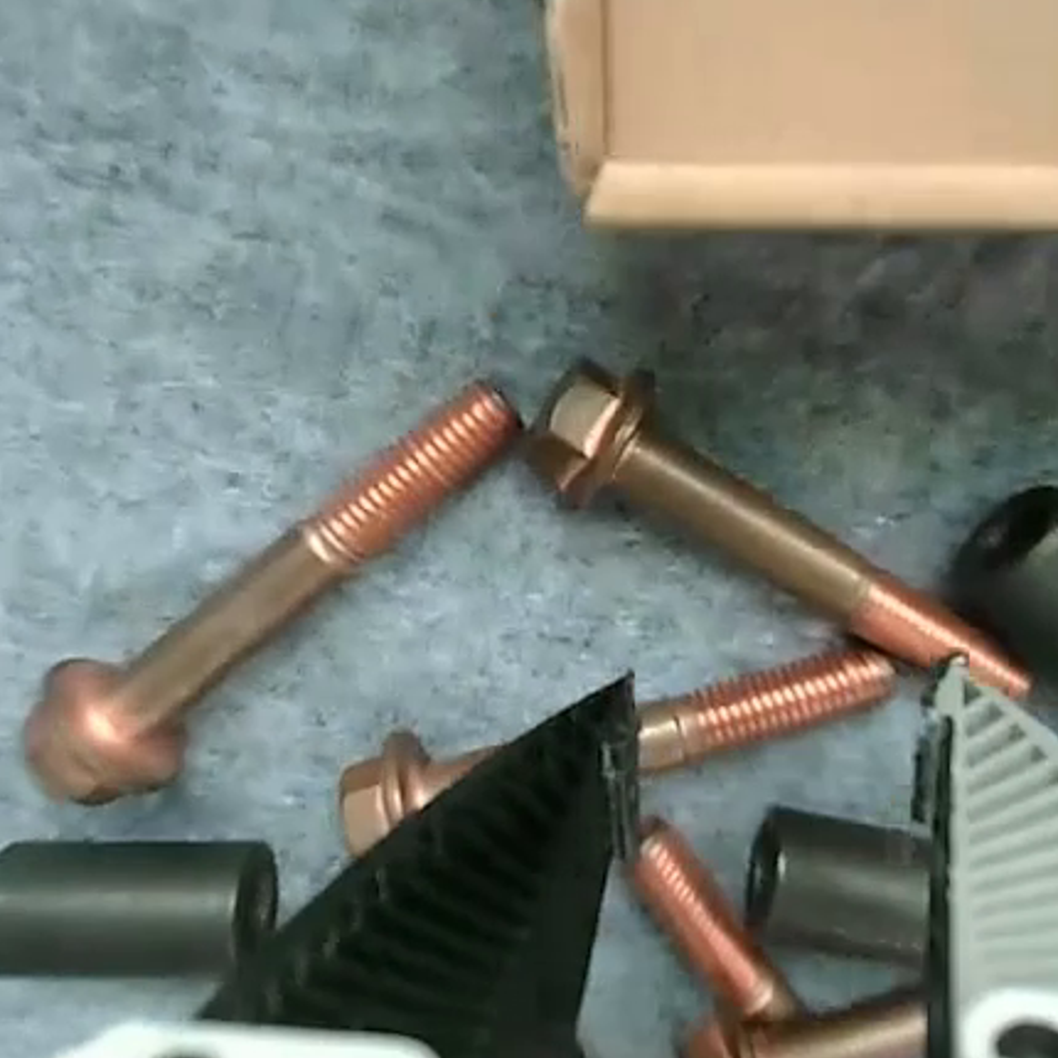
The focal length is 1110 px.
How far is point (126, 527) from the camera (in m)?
0.15
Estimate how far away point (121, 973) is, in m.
0.15
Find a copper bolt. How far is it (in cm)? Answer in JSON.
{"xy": [107, 734], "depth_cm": 13.8}
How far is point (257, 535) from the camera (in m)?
0.15
